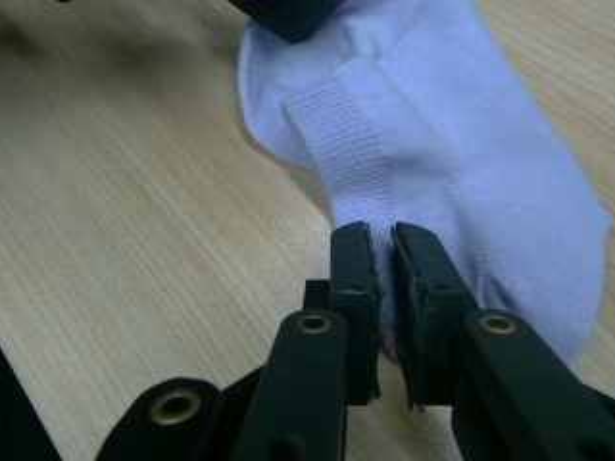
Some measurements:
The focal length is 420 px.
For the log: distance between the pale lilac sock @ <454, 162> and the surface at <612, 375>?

approx 6.5 cm

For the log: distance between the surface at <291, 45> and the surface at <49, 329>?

approx 10.7 cm

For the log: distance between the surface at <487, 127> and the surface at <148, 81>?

approx 11.4 cm

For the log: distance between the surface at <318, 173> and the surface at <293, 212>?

approx 2.8 cm

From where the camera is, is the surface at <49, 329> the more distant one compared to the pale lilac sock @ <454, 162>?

Yes

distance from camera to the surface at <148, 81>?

It's about 14.9 cm away.

